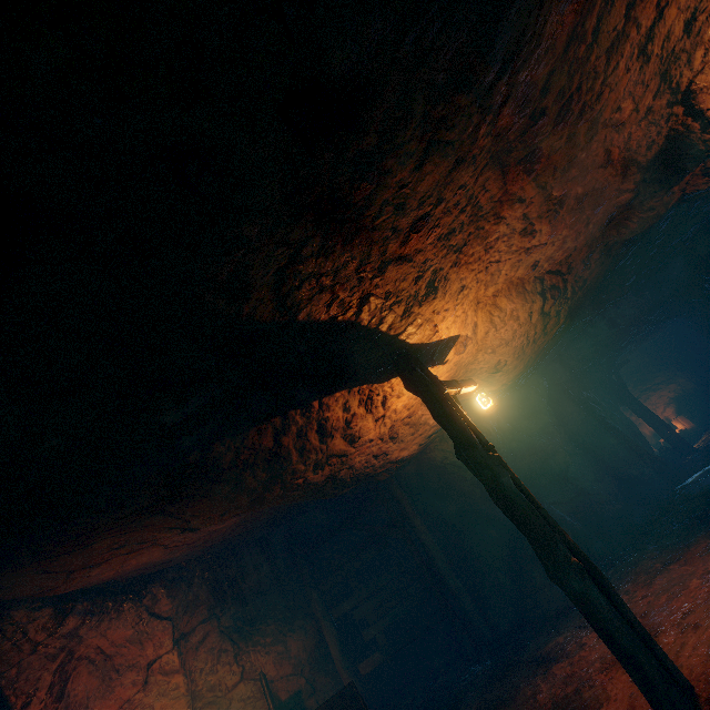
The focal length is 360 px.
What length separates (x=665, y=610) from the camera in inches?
202

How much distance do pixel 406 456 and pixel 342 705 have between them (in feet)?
15.9

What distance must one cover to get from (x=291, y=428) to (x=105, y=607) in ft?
19.8

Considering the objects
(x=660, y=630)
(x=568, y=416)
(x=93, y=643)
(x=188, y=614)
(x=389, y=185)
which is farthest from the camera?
(x=568, y=416)

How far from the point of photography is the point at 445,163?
3510 mm

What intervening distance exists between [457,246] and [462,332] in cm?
247

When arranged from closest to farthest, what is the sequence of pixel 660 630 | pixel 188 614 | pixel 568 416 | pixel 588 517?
pixel 660 630
pixel 188 614
pixel 588 517
pixel 568 416

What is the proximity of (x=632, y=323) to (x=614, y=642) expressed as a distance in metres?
12.0

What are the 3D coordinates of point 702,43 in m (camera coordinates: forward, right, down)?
(4.55, 4.45, -3.99)

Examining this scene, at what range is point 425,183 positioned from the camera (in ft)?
11.5

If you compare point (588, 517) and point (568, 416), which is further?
point (568, 416)

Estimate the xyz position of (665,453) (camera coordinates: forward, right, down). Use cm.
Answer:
(1461, 1276, 404)

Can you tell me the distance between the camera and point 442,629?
9672 mm

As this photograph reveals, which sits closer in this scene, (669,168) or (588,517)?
(669,168)

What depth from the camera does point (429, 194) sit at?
145 inches

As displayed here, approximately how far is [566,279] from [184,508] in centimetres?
856

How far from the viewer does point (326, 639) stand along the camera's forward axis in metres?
9.24

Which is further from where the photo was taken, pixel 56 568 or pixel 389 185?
pixel 56 568

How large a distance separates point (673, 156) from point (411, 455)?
765 centimetres

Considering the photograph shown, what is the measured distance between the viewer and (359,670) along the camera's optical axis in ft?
29.4

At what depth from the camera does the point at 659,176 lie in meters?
6.16

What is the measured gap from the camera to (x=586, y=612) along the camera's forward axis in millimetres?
3781

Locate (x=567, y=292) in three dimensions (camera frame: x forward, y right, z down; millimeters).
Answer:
(7867, 4708, -1389)
